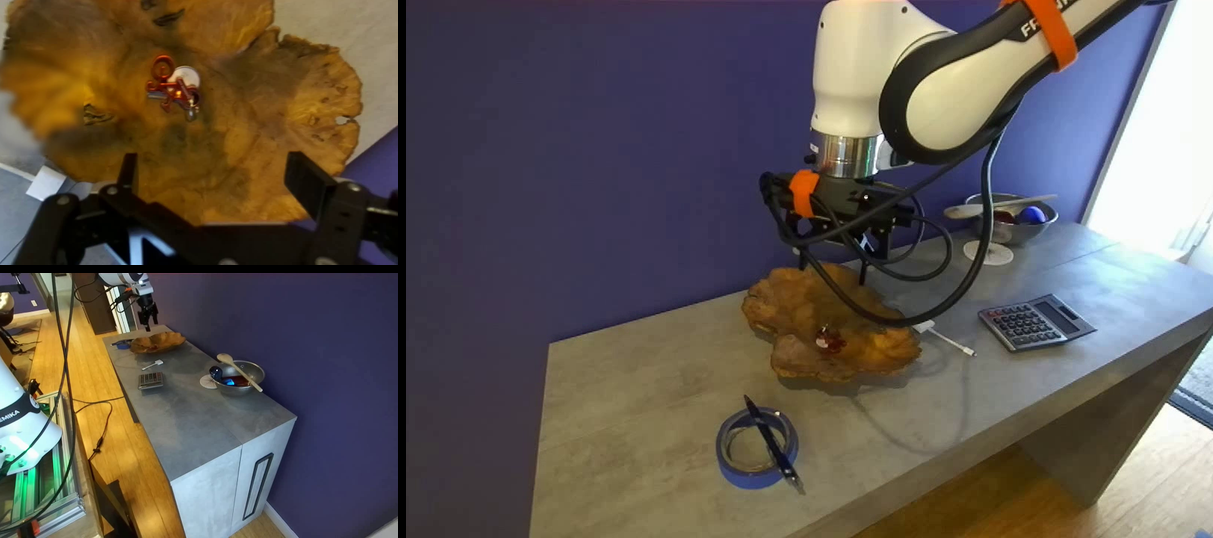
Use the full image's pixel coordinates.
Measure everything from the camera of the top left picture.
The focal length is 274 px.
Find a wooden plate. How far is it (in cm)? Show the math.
Location: (256, 119)
Edges: (2, 110), (361, 110)
Apparent span = 361 - 2 = 359 px
Physical span ≈ 32.8 cm
Depth = focal length × physical span / apparent span = 274 × 32.8 / 359 = 25.0 cm
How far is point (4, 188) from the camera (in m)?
0.292
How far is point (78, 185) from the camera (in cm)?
30.1
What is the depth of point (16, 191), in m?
0.295
